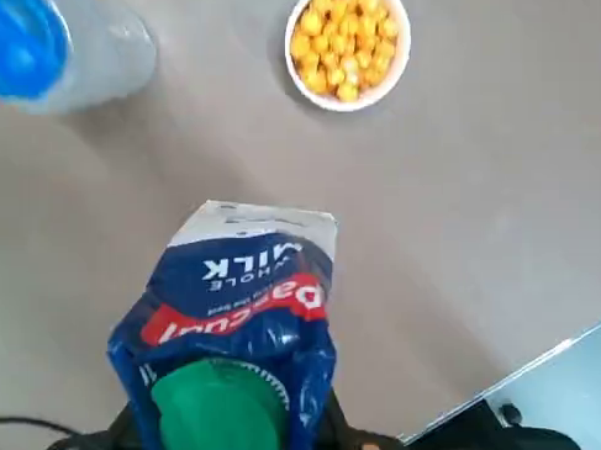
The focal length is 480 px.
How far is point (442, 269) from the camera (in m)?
0.59
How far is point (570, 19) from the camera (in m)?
0.50
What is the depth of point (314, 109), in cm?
52.0
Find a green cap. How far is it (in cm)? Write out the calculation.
Location: (222, 411)
Endpoints: (161, 426), (285, 426)
Size in pixels = 285 − 161 = 124 px
True size ≈ 2.6 cm
Depth = focal length × true size / size in pixels = 480 × 2.6 / 124 = 10.1 cm
